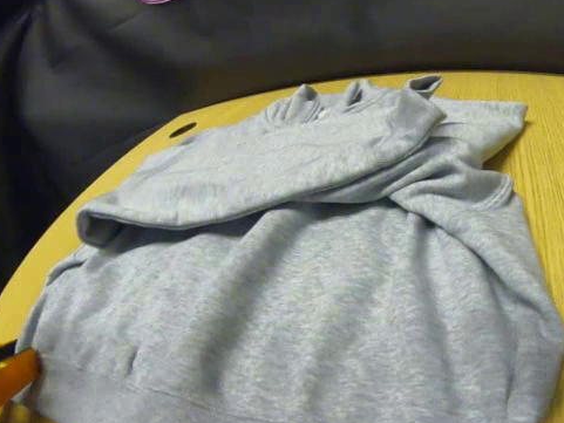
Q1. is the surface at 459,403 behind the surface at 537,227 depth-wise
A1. No.

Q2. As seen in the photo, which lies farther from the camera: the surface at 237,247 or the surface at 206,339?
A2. surface at 237,247

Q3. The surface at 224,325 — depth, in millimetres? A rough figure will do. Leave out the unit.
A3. 204

